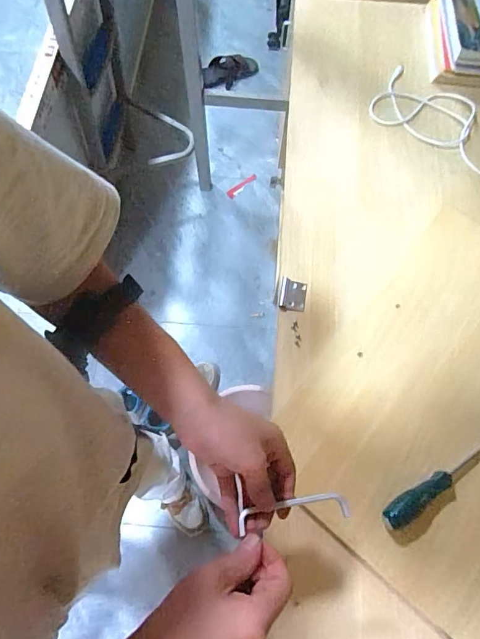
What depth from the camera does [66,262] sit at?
32.4 centimetres

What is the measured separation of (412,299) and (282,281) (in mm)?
189

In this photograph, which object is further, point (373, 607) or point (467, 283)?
point (467, 283)

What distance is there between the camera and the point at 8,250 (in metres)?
0.273

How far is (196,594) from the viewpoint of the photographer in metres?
0.338

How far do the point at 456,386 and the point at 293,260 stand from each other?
0.285m

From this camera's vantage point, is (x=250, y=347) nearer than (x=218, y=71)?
Yes

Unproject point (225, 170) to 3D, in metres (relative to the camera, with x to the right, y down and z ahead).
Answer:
(-0.055, -0.562, 1.581)

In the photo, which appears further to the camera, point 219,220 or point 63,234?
point 219,220

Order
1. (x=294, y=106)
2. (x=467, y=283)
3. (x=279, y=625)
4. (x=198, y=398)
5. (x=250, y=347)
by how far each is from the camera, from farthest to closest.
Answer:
1. (x=250, y=347)
2. (x=294, y=106)
3. (x=467, y=283)
4. (x=279, y=625)
5. (x=198, y=398)

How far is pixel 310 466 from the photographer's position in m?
0.554

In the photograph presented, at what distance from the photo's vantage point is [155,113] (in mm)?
1360

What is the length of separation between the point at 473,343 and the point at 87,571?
0.552 meters

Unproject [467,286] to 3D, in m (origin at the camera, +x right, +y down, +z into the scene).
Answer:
(0.333, -0.050, 0.631)

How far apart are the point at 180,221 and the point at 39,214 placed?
1257 millimetres

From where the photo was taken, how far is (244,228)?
147.6 cm

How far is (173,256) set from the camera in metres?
1.480

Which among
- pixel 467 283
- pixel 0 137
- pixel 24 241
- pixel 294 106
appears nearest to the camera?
pixel 0 137

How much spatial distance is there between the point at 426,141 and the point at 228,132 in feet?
3.438

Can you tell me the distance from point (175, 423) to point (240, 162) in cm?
137.8

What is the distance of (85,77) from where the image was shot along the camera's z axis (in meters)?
0.967

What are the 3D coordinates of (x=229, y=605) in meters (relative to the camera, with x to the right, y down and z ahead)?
(-0.008, 0.211, 0.332)

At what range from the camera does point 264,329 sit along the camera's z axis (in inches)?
54.32
